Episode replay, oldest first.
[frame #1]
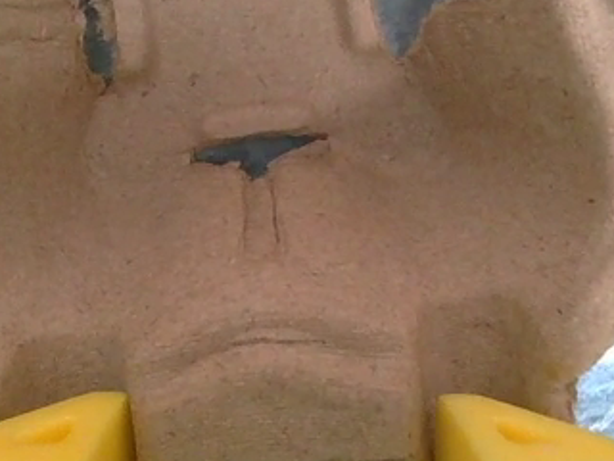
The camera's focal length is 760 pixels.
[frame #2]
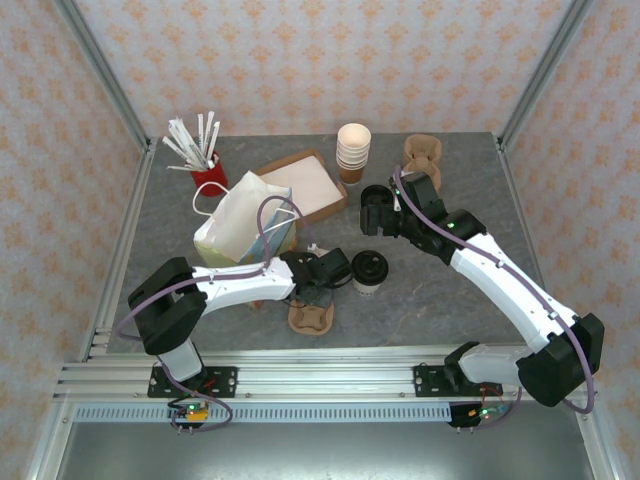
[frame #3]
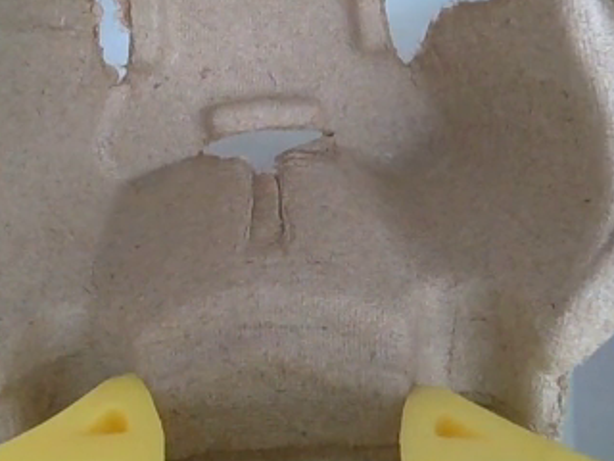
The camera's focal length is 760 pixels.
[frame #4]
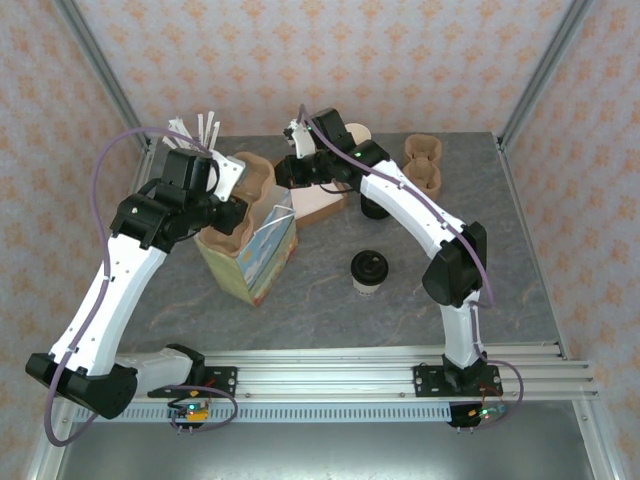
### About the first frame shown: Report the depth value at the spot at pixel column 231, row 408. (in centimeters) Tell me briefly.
Maybe 8.2 centimetres.

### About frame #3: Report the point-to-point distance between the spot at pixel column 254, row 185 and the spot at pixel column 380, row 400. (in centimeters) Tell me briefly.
roughly 3.4 centimetres

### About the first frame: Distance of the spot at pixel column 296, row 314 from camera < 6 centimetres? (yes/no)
no

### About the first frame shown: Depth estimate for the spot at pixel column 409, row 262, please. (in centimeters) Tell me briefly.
Around 9.4 centimetres.

